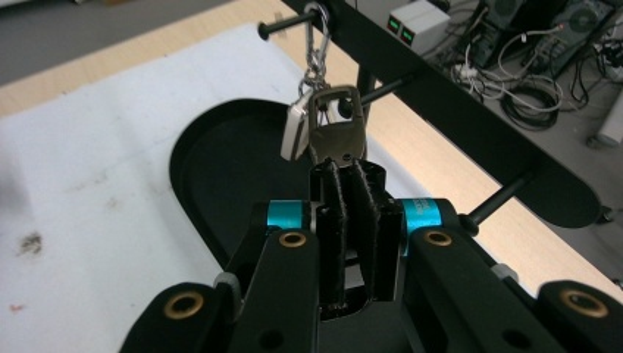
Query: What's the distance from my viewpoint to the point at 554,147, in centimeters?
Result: 116.1
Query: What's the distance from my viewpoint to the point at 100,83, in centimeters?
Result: 39.6
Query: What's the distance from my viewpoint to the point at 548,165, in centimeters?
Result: 11.7
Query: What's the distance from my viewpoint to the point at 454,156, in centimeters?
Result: 37.6
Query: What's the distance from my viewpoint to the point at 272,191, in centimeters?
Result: 32.1
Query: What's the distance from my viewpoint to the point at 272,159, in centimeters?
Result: 34.1
